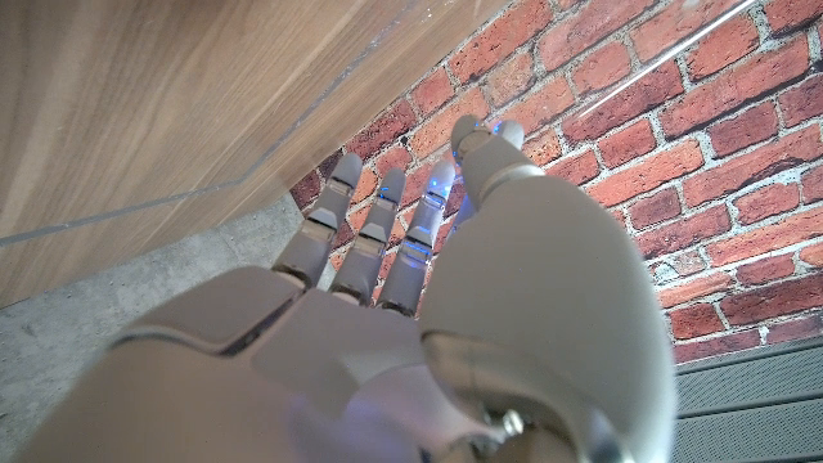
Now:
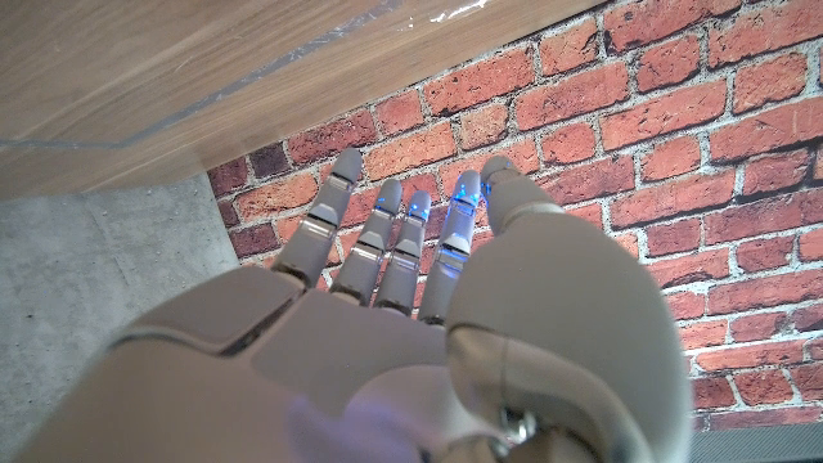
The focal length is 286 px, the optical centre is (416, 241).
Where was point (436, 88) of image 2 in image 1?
[460, 58]
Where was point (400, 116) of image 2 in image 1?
[433, 95]
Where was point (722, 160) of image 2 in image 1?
[786, 29]
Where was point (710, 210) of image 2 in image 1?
[784, 87]
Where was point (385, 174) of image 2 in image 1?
[430, 150]
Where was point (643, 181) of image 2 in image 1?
[693, 81]
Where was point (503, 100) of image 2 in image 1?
[526, 48]
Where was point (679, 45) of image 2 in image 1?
out of view
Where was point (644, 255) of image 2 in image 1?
[711, 157]
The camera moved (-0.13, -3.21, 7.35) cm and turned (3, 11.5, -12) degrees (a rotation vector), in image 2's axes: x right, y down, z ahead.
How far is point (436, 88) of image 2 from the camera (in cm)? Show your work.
Same point in image 1: (460, 58)
Lens distortion: small, but non-square pixels can throw off triangulation
Estimated depth ≈ 51.4 cm
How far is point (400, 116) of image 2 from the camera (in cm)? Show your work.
Same point in image 1: (433, 95)
Lens distortion: small, but non-square pixels can throw off triangulation
Estimated depth ≈ 53.8 cm
